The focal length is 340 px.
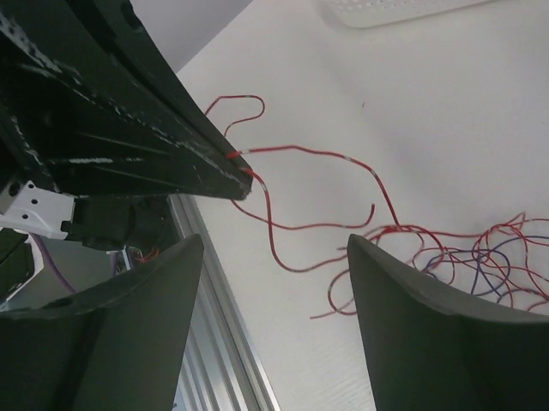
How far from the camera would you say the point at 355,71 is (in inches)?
17.11

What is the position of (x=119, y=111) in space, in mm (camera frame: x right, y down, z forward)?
(-48, -28, 104)

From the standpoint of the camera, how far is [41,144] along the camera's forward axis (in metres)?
0.11

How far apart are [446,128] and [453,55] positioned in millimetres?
89

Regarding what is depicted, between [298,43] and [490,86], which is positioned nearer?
[490,86]

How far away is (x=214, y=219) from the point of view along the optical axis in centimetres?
48.6

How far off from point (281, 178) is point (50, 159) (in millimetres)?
342

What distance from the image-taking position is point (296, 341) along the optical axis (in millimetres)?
389

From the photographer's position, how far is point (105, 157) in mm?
121

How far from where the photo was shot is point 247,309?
0.43 metres

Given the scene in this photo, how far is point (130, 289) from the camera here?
0.287 feet

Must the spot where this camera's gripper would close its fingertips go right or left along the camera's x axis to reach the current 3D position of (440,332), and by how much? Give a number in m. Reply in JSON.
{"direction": "right", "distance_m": 0.036}

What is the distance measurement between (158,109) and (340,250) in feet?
1.04

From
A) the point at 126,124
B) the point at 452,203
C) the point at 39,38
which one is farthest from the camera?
the point at 452,203

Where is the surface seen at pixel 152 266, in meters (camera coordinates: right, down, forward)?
(-0.039, 0.020, 0.107)

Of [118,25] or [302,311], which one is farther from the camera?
[302,311]

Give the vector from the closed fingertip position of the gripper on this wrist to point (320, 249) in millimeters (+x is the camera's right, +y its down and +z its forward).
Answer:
(56, 38, 252)

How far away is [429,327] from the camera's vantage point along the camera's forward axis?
73mm

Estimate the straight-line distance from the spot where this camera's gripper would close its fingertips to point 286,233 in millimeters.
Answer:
279

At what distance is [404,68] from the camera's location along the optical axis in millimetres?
405

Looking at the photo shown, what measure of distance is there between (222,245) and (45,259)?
43.0 cm

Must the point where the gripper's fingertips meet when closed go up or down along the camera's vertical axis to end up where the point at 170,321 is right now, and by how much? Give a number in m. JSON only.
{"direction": "down", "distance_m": 0.022}

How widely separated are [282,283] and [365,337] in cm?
29.3

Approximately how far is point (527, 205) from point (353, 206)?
16.8 centimetres

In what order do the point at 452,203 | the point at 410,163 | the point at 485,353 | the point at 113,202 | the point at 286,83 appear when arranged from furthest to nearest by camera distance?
the point at 286,83, the point at 113,202, the point at 410,163, the point at 452,203, the point at 485,353

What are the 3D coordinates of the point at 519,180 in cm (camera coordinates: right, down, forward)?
(24.0, -2.2, 32.6)

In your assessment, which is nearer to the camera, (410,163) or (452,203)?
(452,203)
